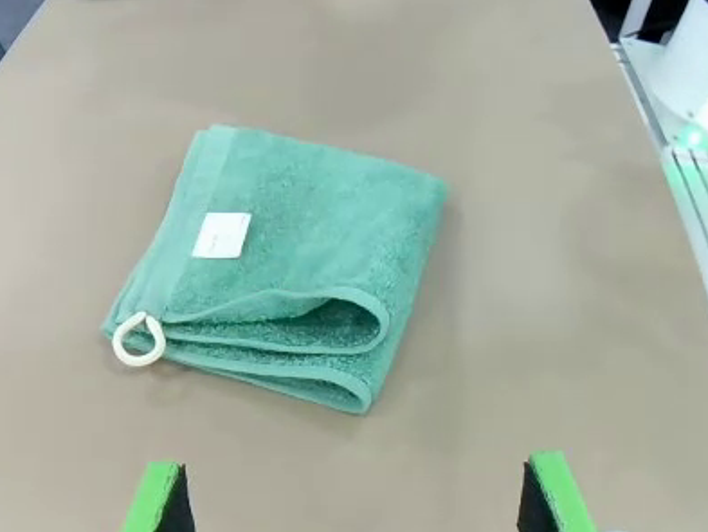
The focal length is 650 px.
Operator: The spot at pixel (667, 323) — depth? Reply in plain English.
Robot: Maybe 15.9 inches.
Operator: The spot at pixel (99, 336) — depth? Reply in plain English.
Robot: Maybe 14.5 inches.
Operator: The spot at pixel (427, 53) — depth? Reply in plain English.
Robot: Maybe 22.5 inches.
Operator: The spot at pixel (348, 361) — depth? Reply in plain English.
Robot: Maybe 14.1 inches.
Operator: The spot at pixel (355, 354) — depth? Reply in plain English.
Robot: Maybe 14.0 inches.
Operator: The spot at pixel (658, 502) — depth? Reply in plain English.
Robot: Maybe 12.8 inches.
